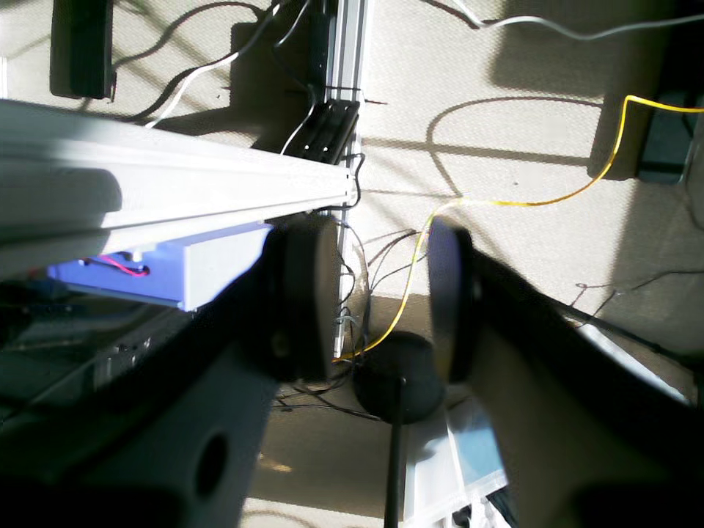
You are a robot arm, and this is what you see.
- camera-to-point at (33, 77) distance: 40.1cm.
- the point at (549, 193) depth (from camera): 42.0cm.
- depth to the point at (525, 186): 42.0cm.
